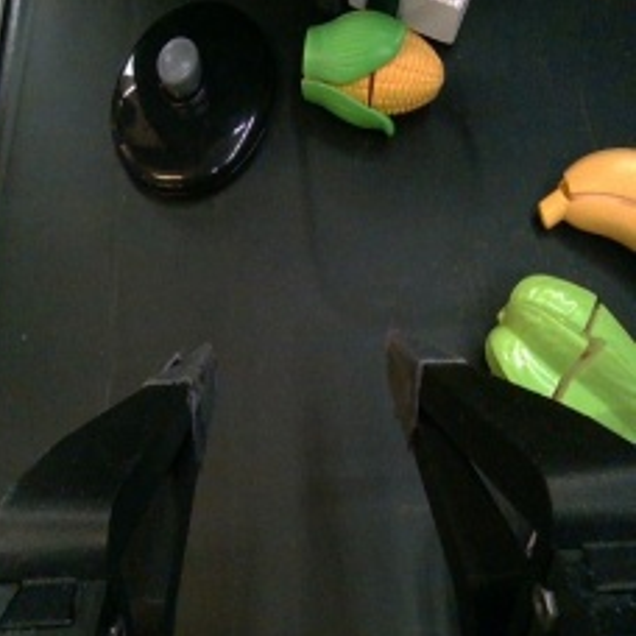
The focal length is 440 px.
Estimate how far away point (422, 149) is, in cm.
26.3
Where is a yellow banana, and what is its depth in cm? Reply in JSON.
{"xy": [598, 193], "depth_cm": 21.6}
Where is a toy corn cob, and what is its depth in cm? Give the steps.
Location: (364, 68)
Opposite edges: (308, 38), (430, 99)
Size in pixels = √((430 - 308)² + (99 - 38)²) = 136 px
Physical size ≈ 7.4 cm
Distance from the camera = focal length × physical size / size in pixels = 440 × 7.4 / 136 = 23.9 cm
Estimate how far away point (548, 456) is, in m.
0.07
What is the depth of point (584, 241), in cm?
23.3
